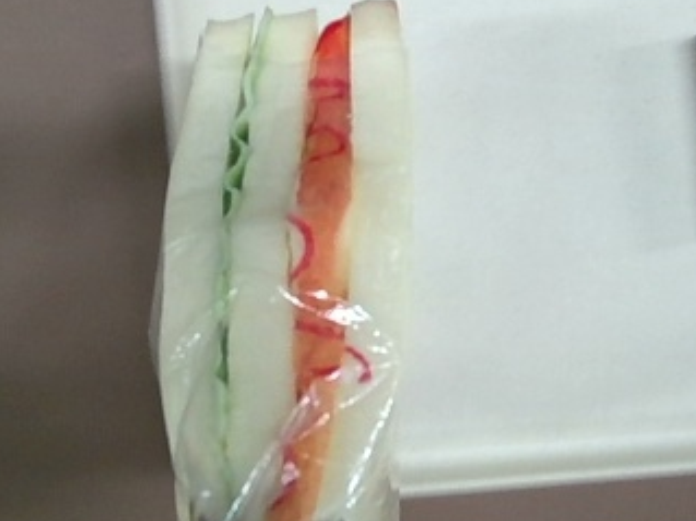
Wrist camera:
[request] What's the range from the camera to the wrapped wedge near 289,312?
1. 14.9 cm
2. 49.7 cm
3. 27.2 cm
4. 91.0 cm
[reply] 1
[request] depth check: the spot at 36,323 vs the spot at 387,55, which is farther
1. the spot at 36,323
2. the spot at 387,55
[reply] 1
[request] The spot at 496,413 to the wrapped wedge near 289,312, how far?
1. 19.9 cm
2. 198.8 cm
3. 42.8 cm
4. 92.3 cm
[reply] 1
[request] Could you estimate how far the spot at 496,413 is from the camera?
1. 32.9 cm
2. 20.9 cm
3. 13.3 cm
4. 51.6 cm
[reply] 1
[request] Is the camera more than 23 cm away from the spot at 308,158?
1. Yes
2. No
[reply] 2
